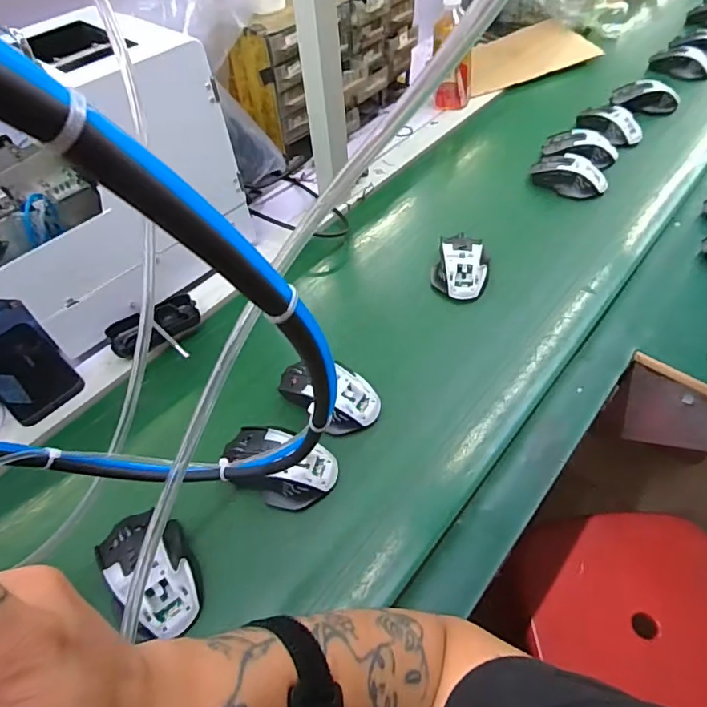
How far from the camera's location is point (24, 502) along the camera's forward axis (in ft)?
1.704

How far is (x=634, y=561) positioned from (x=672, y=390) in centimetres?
26.7

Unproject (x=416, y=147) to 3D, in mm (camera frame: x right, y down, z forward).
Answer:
(112, -364, 886)

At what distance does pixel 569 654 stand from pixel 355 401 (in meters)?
0.442

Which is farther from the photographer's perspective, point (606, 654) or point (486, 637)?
point (606, 654)

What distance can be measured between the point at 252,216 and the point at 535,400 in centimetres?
45.3

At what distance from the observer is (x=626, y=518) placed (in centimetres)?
71.9

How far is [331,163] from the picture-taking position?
0.732 metres

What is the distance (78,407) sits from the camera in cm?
58.0

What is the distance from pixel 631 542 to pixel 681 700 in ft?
0.601

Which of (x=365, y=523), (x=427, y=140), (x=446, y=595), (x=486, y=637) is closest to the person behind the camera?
(x=486, y=637)

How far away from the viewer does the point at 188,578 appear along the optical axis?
0.436 m

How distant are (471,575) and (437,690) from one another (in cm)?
14.8

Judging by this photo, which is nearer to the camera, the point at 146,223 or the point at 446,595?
the point at 446,595

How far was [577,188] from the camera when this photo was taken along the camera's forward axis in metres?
0.777

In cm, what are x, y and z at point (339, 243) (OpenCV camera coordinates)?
(-2.1, -16.2, 73.5)

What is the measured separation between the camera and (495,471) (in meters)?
0.500

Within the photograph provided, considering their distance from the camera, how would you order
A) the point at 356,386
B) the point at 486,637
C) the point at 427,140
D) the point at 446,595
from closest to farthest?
the point at 486,637 → the point at 446,595 → the point at 356,386 → the point at 427,140

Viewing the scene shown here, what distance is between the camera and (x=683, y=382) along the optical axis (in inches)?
22.06

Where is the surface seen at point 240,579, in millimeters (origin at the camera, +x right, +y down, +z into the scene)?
(-104, 207, 458)

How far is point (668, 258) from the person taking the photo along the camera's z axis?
2.209 ft

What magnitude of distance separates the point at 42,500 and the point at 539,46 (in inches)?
47.81
